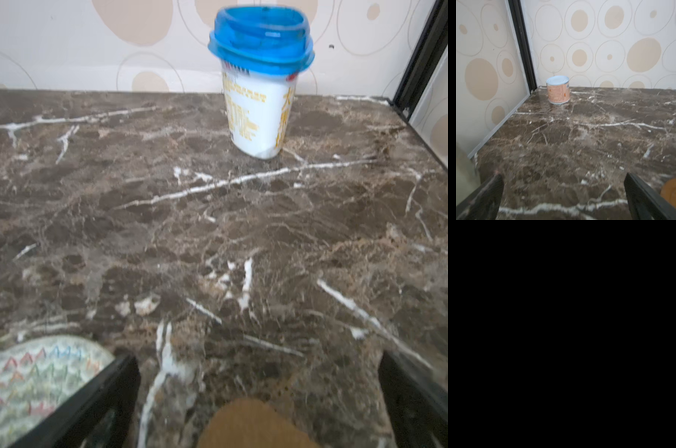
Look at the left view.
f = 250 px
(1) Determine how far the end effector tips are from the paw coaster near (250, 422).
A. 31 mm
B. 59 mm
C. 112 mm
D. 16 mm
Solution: B.
